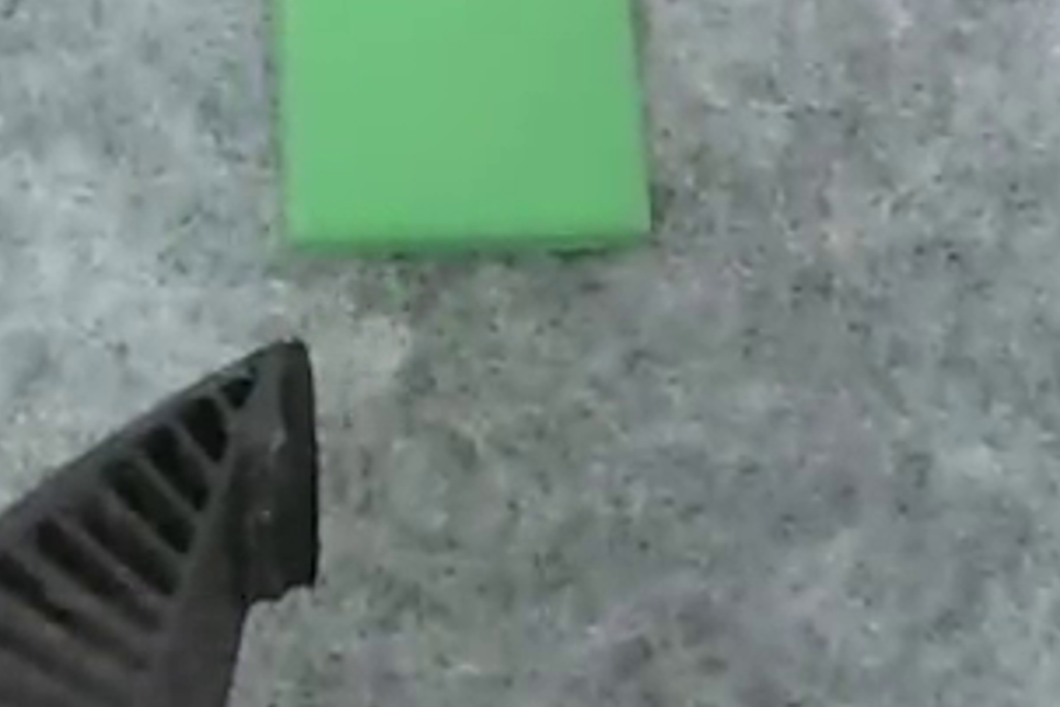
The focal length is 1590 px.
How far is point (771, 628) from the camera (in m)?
0.157
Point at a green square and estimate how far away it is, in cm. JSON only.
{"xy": [463, 64], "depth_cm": 15.8}
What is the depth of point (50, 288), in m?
0.154
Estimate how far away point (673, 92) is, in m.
0.171
